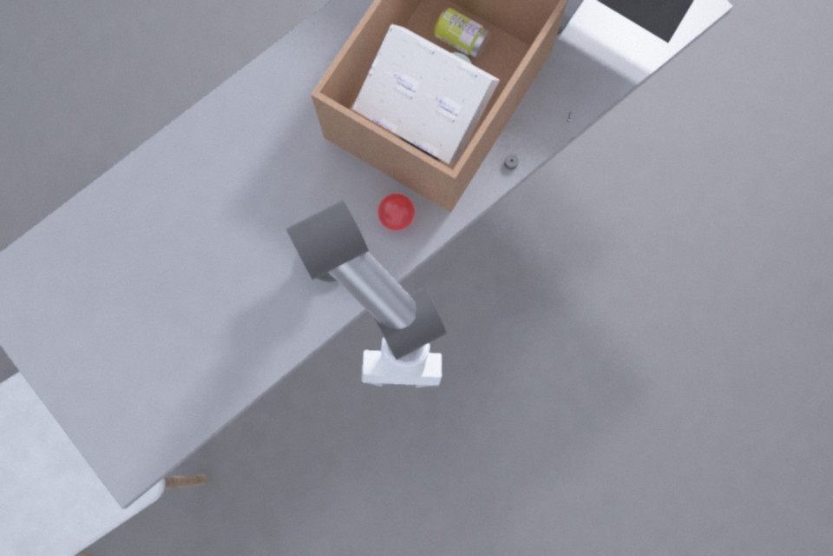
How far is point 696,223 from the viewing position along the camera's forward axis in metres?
2.649

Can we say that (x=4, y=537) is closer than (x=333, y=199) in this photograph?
No

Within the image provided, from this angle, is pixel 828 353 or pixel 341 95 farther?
pixel 828 353

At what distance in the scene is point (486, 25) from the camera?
72.08 inches

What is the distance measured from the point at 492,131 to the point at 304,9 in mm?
1374

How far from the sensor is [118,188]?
5.803ft

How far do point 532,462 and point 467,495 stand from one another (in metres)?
0.207

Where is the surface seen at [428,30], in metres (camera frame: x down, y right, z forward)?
(-0.511, 0.024, 1.829)

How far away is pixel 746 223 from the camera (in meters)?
2.648

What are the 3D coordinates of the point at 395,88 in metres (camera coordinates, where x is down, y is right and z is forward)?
(-0.344, -0.039, 1.603)

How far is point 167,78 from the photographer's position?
275.2 cm

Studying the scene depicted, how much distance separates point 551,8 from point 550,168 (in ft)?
3.499

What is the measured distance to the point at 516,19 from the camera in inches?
69.07

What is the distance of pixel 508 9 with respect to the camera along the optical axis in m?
1.740

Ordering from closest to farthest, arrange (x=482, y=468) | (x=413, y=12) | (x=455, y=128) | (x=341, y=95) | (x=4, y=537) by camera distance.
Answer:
(x=455, y=128)
(x=341, y=95)
(x=413, y=12)
(x=4, y=537)
(x=482, y=468)

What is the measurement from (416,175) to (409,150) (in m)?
0.107

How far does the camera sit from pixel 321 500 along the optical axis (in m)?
2.496
